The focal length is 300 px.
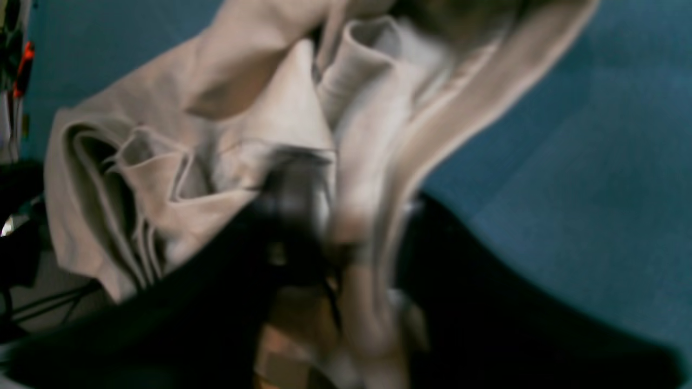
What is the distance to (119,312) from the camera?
53 millimetres

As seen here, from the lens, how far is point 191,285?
2.34 inches

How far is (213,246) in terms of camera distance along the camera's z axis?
7.3 cm
